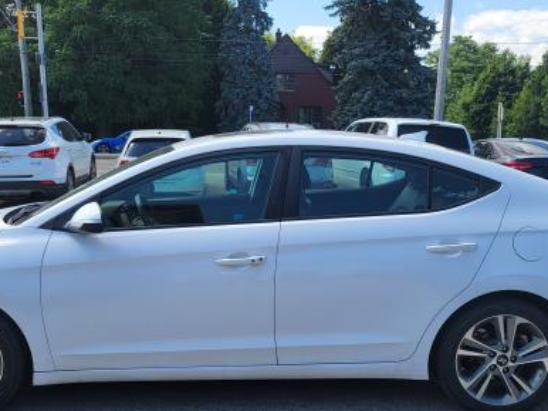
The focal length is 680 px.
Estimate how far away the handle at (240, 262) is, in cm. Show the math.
Opposite edges: (215, 261), (265, 261)
True span ≈ 23.8 cm
Span in the image = 265 - 215 = 50 px
Distance = focal length × true span / span in the image = 680 × 23.8 / 50 = 323.7 cm
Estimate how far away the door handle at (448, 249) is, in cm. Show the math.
Opposite edges: (426, 250), (476, 247)
True span ≈ 24.4 cm
Span in the image = √((476 - 426)² + (250 - 247)²) = 50 px
Distance = focal length × true span / span in the image = 680 × 24.4 / 50 = 331.8 cm
